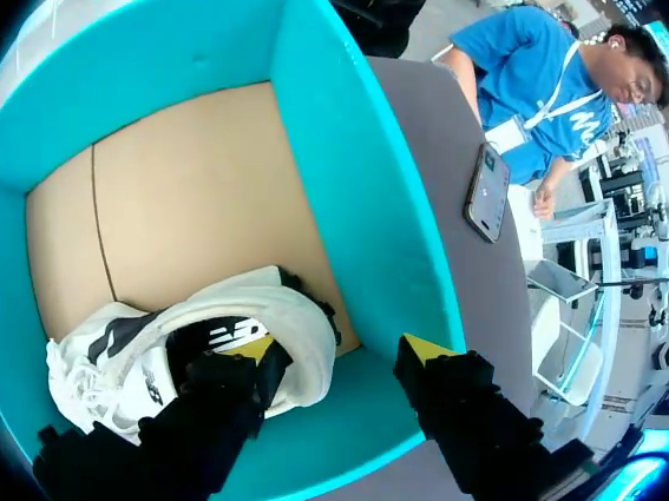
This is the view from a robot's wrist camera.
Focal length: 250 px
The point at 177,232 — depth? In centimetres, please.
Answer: The point at 177,232 sits about 18.2 centimetres away.
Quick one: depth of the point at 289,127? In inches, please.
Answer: 8.0 inches, roughly.
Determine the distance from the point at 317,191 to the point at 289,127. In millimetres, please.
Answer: Just about 70 millimetres.
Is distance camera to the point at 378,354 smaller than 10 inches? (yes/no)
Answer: Yes
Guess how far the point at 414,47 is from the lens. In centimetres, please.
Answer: I'd say 131.8 centimetres.
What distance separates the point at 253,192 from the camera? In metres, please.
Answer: Looks like 0.205 metres.
